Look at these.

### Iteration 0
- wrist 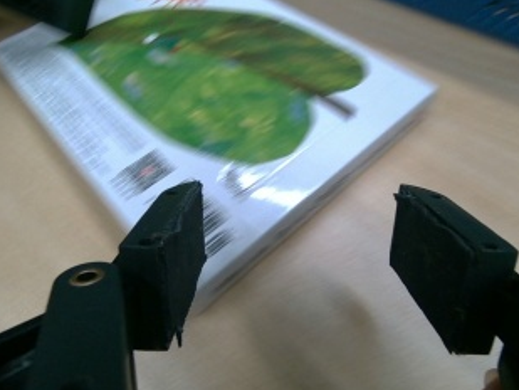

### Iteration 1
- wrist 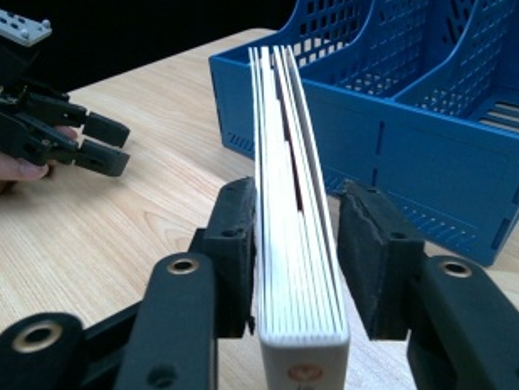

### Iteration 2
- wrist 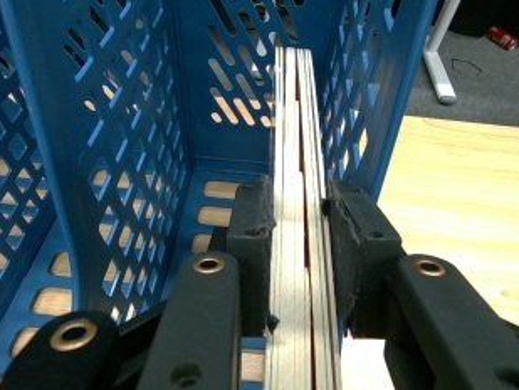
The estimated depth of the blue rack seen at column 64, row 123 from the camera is 9.6 centimetres.
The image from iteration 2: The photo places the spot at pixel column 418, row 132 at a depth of 32.1 centimetres.
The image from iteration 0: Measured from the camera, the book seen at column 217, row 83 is 18.9 centimetres away.
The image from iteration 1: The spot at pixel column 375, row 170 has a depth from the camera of 25.1 centimetres.
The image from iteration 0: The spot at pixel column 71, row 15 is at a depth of 20.3 centimetres.
